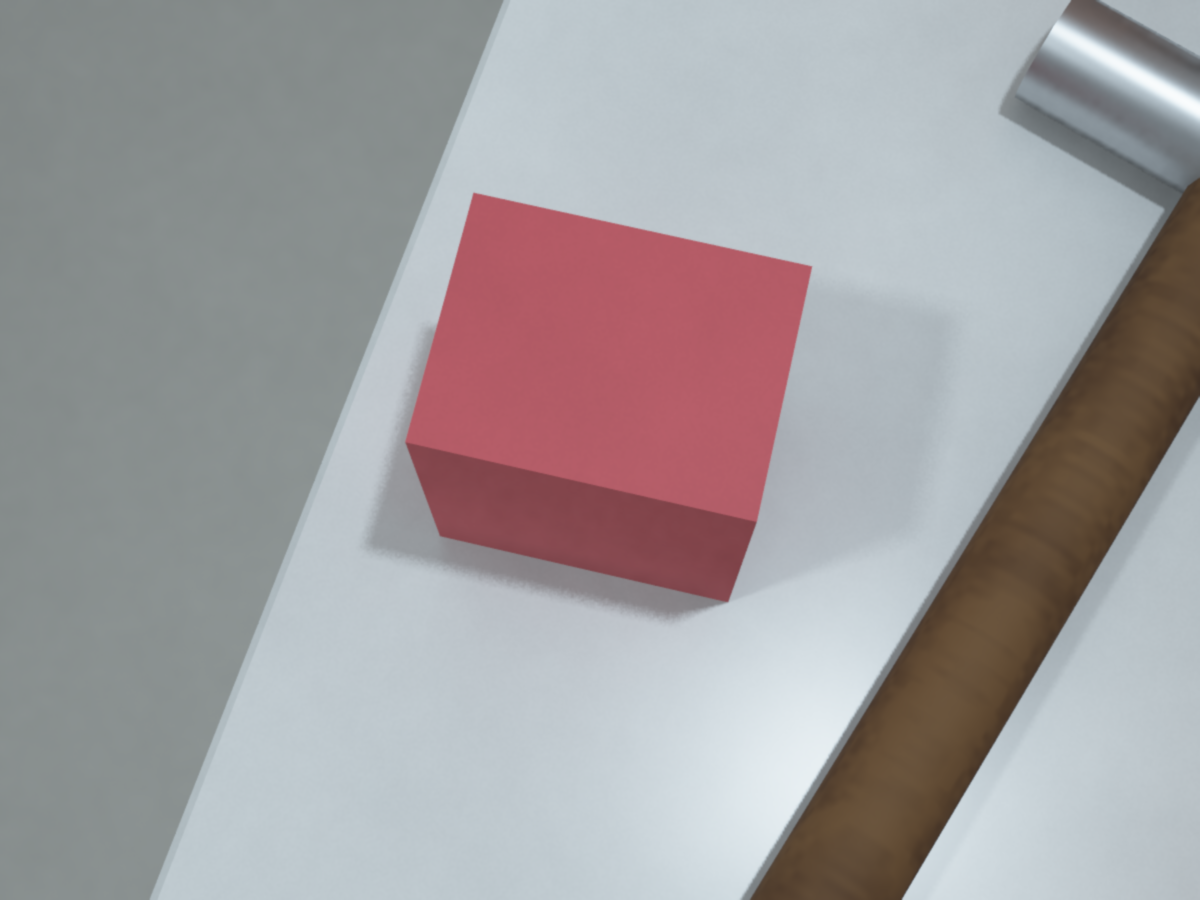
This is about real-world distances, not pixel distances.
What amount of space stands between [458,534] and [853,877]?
107mm

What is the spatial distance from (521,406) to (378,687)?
8.9 cm

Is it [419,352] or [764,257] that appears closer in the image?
[764,257]

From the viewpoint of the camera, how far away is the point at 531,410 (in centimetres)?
32.4

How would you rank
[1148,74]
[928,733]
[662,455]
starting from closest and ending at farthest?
[662,455]
[928,733]
[1148,74]

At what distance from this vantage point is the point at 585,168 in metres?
0.416

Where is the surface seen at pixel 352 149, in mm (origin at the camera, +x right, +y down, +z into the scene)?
(-174, -211, 1289)

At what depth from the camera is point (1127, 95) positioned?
0.394 metres

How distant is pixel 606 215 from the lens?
413mm

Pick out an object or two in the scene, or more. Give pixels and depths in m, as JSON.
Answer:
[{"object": "block", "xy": [605, 395], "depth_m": 0.324}]

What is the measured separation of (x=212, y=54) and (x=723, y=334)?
1.058 m

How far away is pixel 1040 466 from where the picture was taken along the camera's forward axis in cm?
37.4

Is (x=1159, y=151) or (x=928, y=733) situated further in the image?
(x=1159, y=151)

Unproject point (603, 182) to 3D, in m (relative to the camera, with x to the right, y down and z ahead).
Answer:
(0.001, -0.060, 0.415)

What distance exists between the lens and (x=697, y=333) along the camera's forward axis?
328mm

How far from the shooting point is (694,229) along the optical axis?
0.412 meters

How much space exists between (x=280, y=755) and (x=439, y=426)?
0.096 metres

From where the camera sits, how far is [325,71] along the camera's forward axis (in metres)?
1.305
